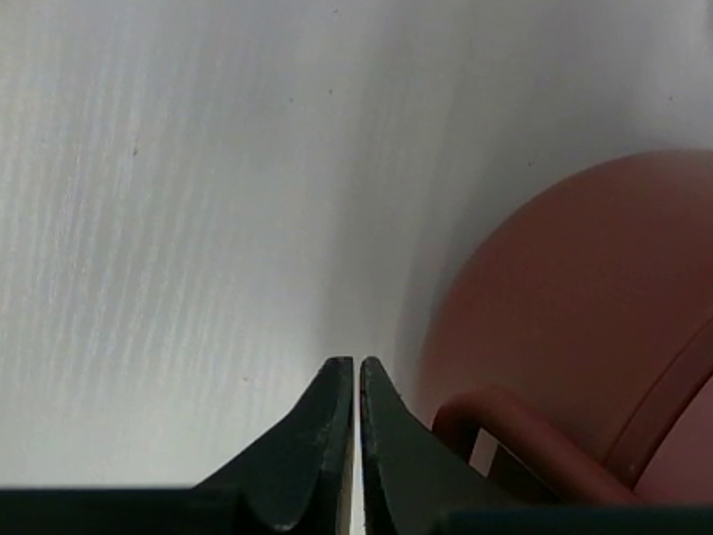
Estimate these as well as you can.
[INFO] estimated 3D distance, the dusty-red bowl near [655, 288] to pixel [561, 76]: 8.5 centimetres
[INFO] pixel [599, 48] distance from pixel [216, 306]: 12.5 centimetres
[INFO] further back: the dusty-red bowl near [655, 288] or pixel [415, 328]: pixel [415, 328]
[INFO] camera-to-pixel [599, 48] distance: 19.0 centimetres
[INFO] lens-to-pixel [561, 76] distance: 18.9 centimetres
